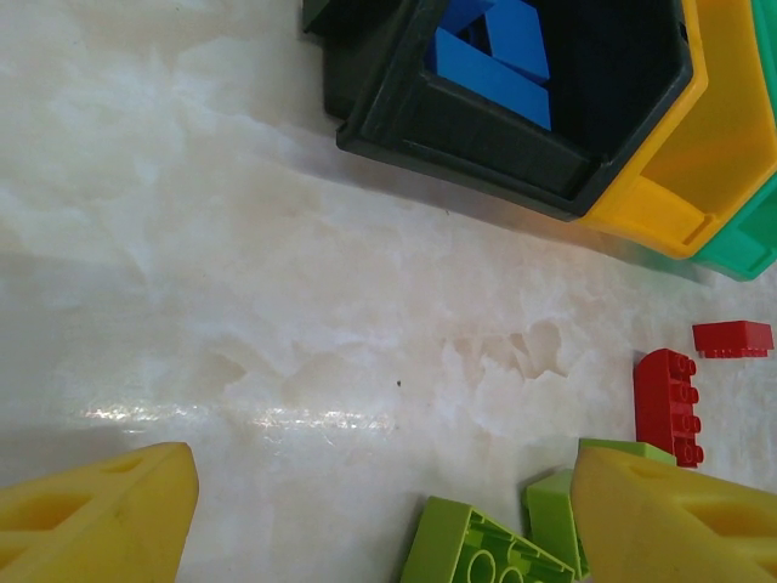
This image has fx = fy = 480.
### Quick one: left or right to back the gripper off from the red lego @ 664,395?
left

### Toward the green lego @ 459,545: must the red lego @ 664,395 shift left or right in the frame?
left

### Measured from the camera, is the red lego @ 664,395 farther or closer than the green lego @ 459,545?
farther

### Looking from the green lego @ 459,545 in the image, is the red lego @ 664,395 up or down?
up

